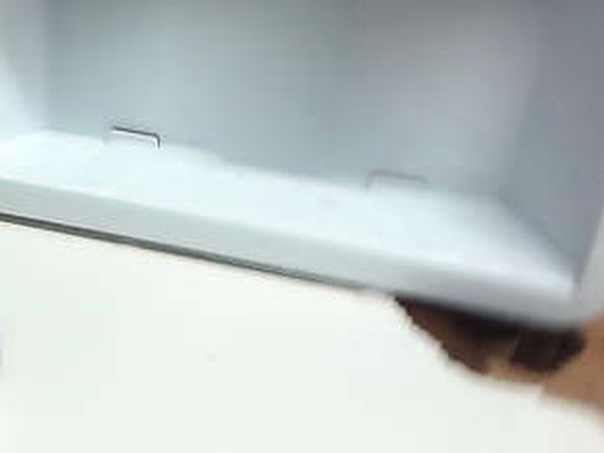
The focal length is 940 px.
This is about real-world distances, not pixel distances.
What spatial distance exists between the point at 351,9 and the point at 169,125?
0.077 meters

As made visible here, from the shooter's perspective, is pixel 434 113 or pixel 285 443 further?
pixel 434 113

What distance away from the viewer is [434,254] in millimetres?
324

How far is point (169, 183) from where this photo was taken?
0.339m

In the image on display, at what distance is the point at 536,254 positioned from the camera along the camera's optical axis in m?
0.326

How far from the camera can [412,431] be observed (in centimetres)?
27.4

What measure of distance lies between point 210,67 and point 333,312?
94 mm

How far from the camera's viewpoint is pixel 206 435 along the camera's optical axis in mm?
256

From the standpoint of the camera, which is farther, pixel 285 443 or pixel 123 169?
pixel 123 169

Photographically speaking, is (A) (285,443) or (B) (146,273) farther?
(B) (146,273)

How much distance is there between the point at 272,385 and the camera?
0.279 meters

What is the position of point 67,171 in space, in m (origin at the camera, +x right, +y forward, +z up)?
(-0.085, 0.338, 0.020)

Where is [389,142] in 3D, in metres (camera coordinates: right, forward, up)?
(0.029, 0.331, 0.028)

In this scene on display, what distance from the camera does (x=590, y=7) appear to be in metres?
0.296

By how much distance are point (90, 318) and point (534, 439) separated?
0.453 feet

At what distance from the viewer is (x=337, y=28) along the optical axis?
315 millimetres

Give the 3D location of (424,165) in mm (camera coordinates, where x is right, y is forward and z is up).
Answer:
(42, 334, 21)

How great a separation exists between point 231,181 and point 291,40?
56mm

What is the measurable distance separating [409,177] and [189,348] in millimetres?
102

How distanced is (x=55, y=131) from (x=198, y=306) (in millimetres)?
98

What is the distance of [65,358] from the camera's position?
27.4 cm
